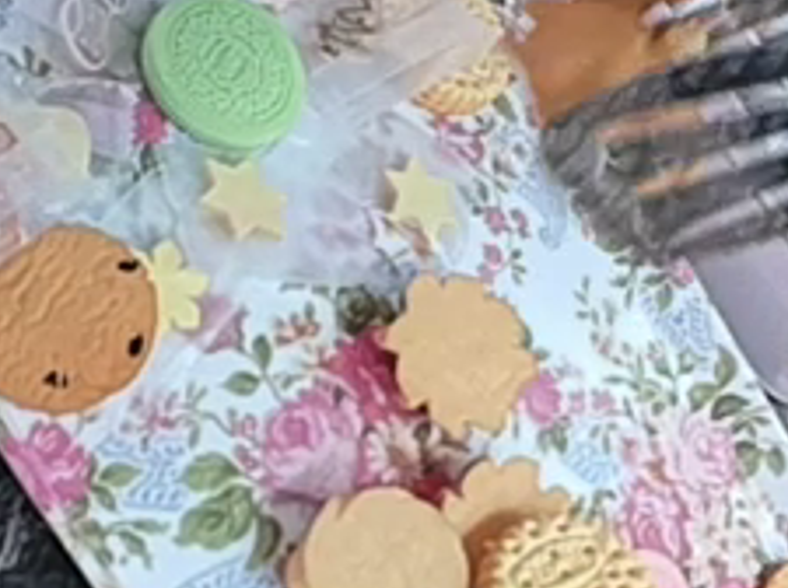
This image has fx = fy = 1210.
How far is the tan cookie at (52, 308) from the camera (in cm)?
26.2
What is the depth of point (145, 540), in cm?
25.6
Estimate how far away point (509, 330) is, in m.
0.306
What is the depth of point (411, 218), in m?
0.315
